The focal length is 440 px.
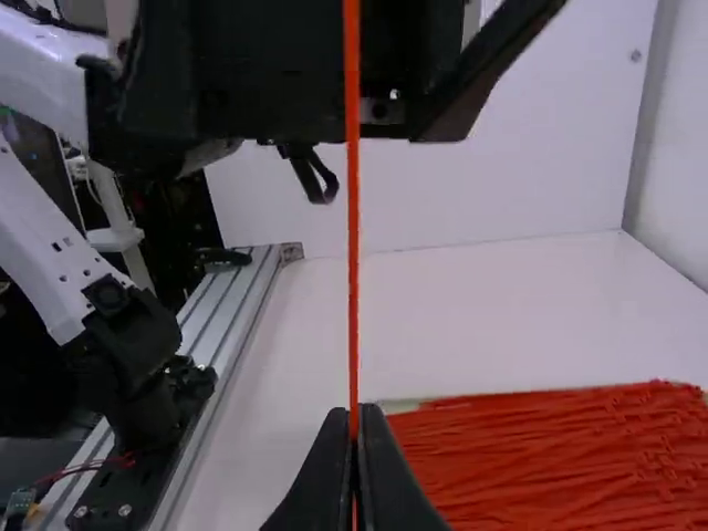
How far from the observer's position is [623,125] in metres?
0.732

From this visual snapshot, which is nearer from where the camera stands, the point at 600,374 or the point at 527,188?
the point at 600,374

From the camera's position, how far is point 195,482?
42.7 centimetres

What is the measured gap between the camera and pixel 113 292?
36.0cm

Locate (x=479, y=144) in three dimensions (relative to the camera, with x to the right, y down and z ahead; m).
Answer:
(0.216, -0.220, 0.753)

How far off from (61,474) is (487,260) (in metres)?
0.657

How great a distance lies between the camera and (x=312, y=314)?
2.213 ft

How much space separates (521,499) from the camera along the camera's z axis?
367mm

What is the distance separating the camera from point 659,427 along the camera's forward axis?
1.353 feet

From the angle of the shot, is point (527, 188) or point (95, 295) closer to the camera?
point (95, 295)

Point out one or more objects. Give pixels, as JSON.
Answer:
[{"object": "tie", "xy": [351, 221]}]

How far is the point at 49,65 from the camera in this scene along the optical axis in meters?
0.230

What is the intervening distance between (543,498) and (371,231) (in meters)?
0.550

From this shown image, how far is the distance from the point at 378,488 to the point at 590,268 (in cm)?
74.5

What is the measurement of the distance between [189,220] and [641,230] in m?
1.538

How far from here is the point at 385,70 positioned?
15.5cm

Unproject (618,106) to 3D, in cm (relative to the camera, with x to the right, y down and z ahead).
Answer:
(44.1, -27.4, 71.9)

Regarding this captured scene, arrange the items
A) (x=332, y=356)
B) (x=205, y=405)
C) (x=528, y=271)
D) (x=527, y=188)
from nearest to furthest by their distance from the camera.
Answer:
(x=205, y=405) < (x=332, y=356) < (x=528, y=271) < (x=527, y=188)
